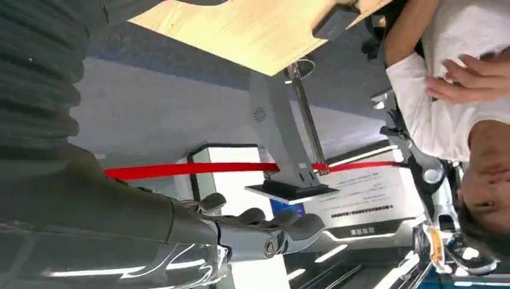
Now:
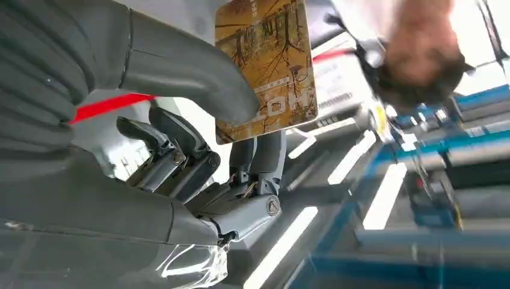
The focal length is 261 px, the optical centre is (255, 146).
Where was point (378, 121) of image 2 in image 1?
[433, 249]
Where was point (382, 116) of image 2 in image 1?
[438, 242]
